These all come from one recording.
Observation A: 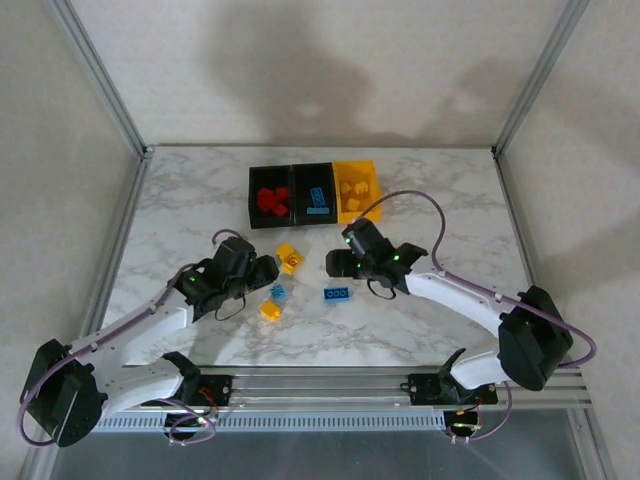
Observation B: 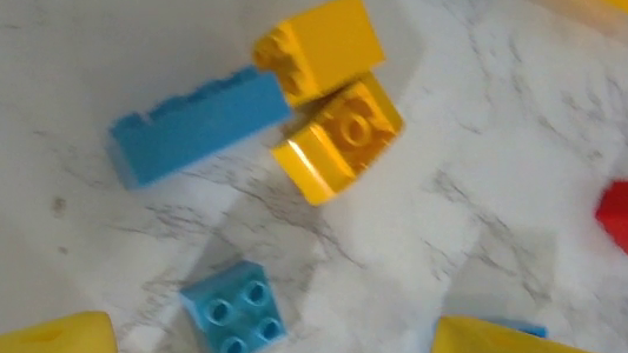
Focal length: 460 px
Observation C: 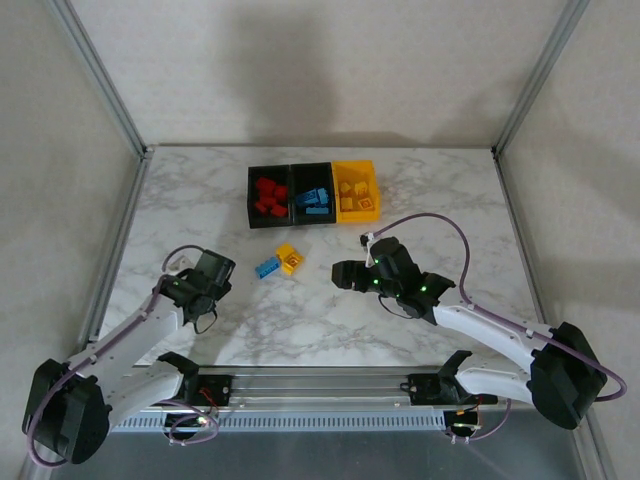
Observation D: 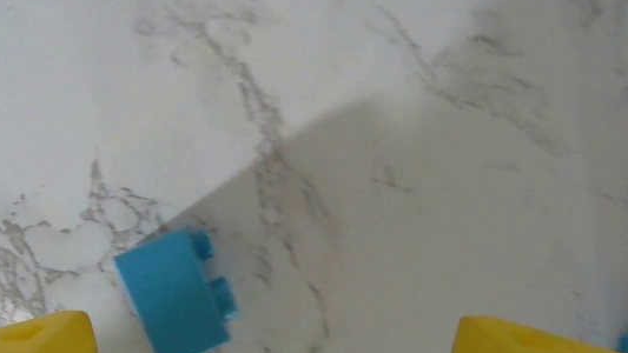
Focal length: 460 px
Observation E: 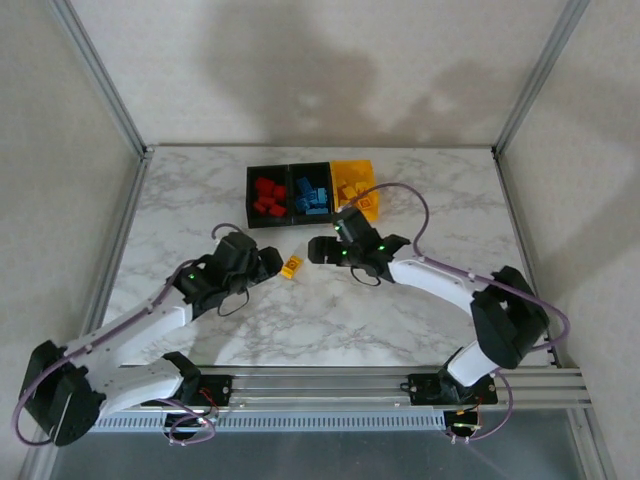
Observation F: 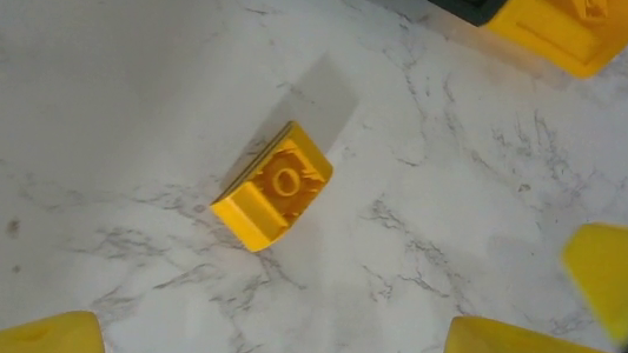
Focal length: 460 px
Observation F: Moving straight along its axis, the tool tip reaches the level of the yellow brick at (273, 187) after 12 centimetres.
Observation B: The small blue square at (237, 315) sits 8 centimetres from the gripper's fingertips.
